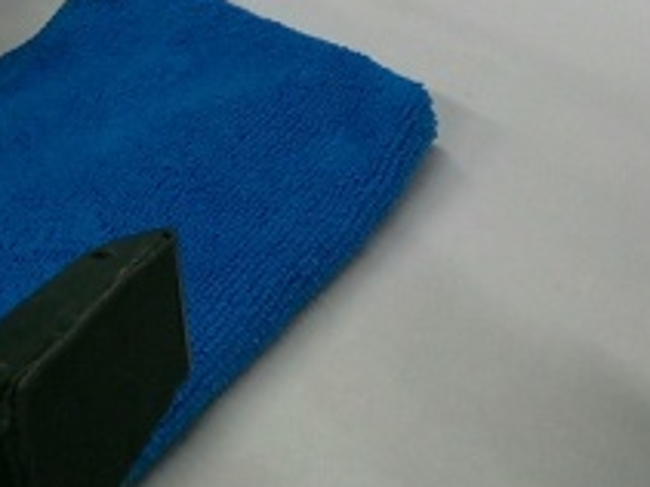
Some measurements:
how much behind the point at 543,439 is the point at 451,66
A) 10.0cm
B) 6.8cm
B
Is the point at 343,399 at a shallower depth than the point at 331,195?
A) No
B) Yes
B
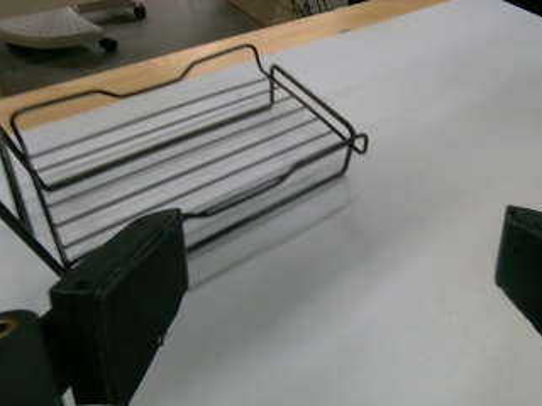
how much behind the point at 117,203 is the point at 199,98
A) 16.6cm
B) 4.3cm
C) 2.2cm
D) 8.4cm
D
Is the point at 17,141 at a shallower depth than the point at 348,222?
A) No
B) Yes
A
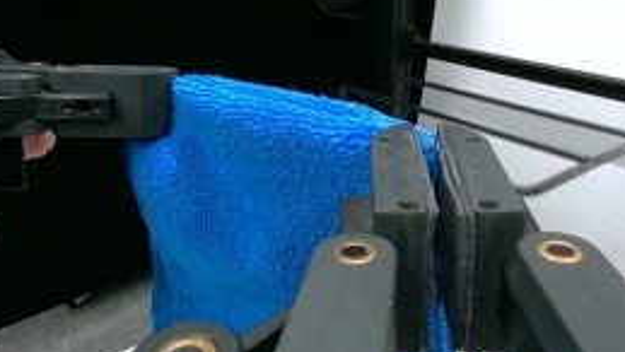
how much behind the point at 293,119 is the point at 372,54
A) 148.0cm
B) 97.0cm
C) 225.9cm
A
Is the point at 281,56 at a shallower depth than the point at 6,44?
A) Yes
B) No
B
